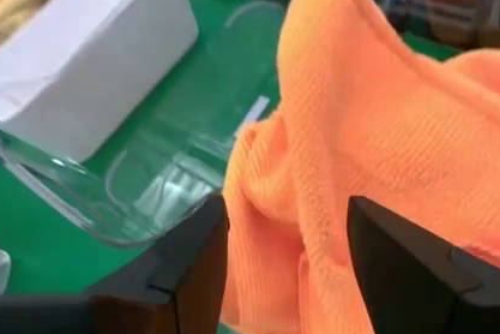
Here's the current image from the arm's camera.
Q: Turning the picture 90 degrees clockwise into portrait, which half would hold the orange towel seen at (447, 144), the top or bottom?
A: bottom
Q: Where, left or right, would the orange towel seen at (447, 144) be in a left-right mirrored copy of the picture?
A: left
